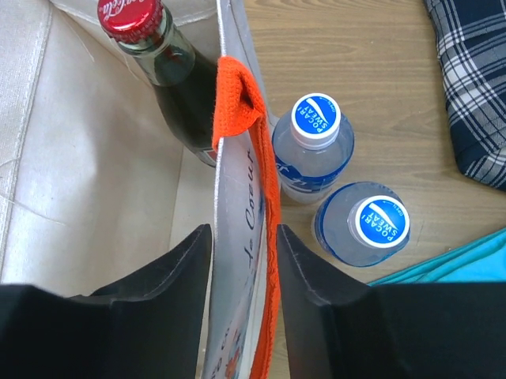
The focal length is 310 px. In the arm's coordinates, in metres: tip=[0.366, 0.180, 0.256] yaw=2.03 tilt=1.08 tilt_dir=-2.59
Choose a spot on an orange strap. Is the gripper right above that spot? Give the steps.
Orange strap: at (241, 110)
Going straight down, the gripper lands at: (245, 233)
Error right in the picture ≈ 0.002 m
Error up in the picture ≈ 0.056 m
Picture right, in the arm's axes = (cos(yaw), sin(yaw)) = (cos(2.03), sin(2.03)) = (-0.443, 0.896)
Picture up, in the arm's axes = (-sin(yaw), cos(yaw)) = (-0.896, -0.443)
Move = error right × picture right + error up × picture up = 0.002 × (-0.443, 0.896) + 0.056 × (-0.896, -0.443) = (-0.051, -0.023) m
Goal = tip + move = (0.366, 0.180) + (-0.051, -0.023) = (0.315, 0.157) m
Distance to move = √((-0.051)² + (-0.023)²) = 0.056 m
Lined up (within 0.02 m)? 0.056 ≥ 0.02, so no
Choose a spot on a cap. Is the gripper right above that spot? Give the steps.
Cap: at (129, 21)
Going straight down, the gripper lands at: (245, 233)
Error right in the picture ≈ -0.037 m
Error up in the picture ≈ 0.083 m
Picture right, in the arm's axes = (cos(yaw), sin(yaw)) = (cos(2.03), sin(2.03)) = (-0.443, 0.896)
Picture up, in the arm's axes = (-sin(yaw), cos(yaw)) = (-0.896, -0.443)
Move = error right × picture right + error up × picture up = -0.037 × (-0.443, 0.896) + 0.083 × (-0.896, -0.443) = (-0.058, -0.070) m
Goal = tip + move = (0.366, 0.180) + (-0.058, -0.070) = (0.308, 0.110) m
Distance to move = √((-0.058)² + (-0.070)²) = 0.091 m
Lined up (within 0.02 m)? 0.091 ≥ 0.02, so no
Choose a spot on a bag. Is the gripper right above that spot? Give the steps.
Bag: at (103, 193)
Going straight down, the gripper lands at: (245, 233)
Error right in the picture ≈ -0.139 m
Error up in the picture ≈ 0.041 m
Picture right, in the arm's axes = (cos(yaw), sin(yaw)) = (cos(2.03), sin(2.03)) = (-0.443, 0.896)
Picture up, in the arm's axes = (-sin(yaw), cos(yaw)) = (-0.896, -0.443)
Move = error right × picture right + error up × picture up = -0.139 × (-0.443, 0.896) + 0.041 × (-0.896, -0.443) = (0.025, -0.143) m
Goal = tip + move = (0.366, 0.180) + (0.025, -0.143) = (0.391, 0.037) m
Distance to move = √(0.025² + (-0.143)²) = 0.145 m
Lined up (within 0.02 m)? 0.145 ≥ 0.02, so no
